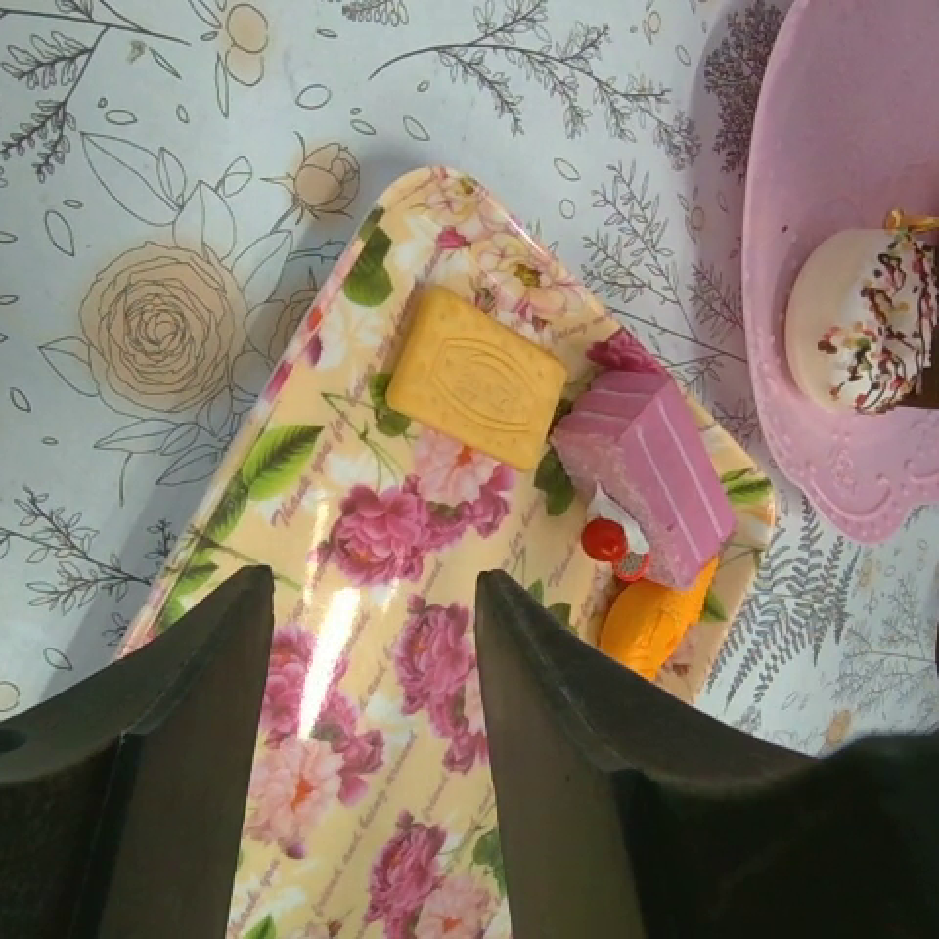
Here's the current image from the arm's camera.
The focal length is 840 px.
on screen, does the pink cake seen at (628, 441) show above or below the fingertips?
above
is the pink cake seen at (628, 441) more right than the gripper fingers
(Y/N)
Y
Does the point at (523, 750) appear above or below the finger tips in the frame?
below
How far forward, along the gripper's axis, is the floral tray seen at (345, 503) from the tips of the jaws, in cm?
5.9
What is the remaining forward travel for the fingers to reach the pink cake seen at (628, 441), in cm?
8.4
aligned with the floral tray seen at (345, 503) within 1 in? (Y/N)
N
